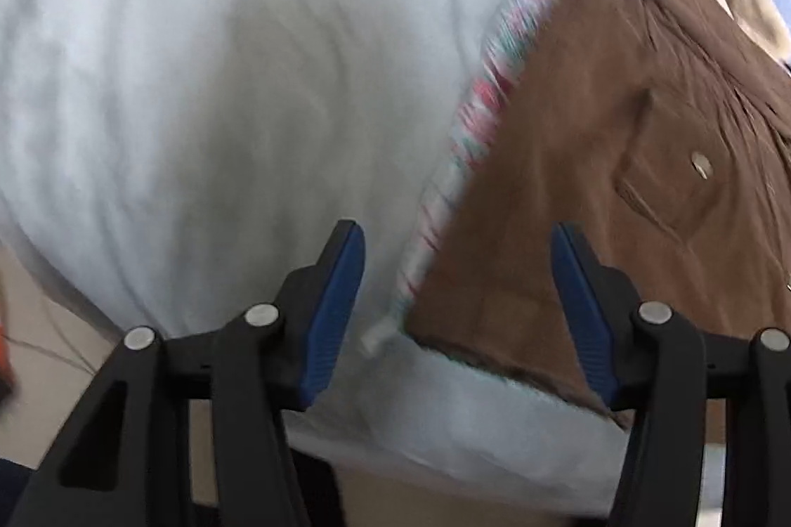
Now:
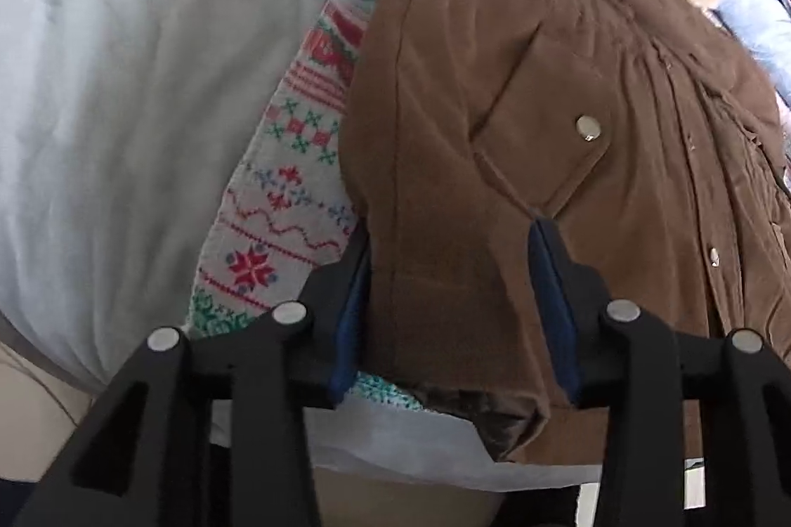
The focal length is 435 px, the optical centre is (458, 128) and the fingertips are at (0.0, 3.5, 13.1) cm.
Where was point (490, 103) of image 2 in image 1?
[626, 144]
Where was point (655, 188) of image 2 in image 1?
[752, 219]
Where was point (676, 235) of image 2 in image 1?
[768, 261]
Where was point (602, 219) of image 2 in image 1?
[715, 241]
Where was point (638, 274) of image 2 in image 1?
[739, 291]
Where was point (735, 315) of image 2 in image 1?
out of view
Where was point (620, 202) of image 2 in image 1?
[726, 228]
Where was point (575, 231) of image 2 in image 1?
[697, 250]
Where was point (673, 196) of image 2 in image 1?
[762, 228]
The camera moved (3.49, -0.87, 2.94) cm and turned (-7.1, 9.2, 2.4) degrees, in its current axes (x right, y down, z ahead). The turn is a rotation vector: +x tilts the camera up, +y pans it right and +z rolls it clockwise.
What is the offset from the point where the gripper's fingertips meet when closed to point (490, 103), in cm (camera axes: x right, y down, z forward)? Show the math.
In image 1: (626, 144)
Lens distortion: too large to triangulate
Estimated depth ≈ 20.2 cm
Right of the camera = (x - centre x) × depth / focal length = (490 - 458) × 20.2 / 435 = 1.5 cm
Down from the camera = (y - centre y) × depth / focal length = (103 - 128) × 20.2 / 435 = -1.2 cm
From the fingertips = (right, down, depth) - fingertips = (1.5, -1.2, 20.2) - (0.0, 3.5, 13.1) = (1.5, -4.7, 7.1) cm
Would the fingertips close on that exact spot? no
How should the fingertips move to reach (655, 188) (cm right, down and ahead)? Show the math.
In image 1: (752, 219)
Lens distortion: too large to triangulate
Estimated depth ≈ 23.9 cm
Right of the camera ≈ 11.8 cm
Down from the camera ≈ 3.6 cm
From the fingertips = (right, down, depth) - fingertips = (11.8, 3.6, 23.9) - (0.0, 3.5, 13.1) = (11.8, 0.1, 10.8) cm
Would the fingertips close on that exact spot? no
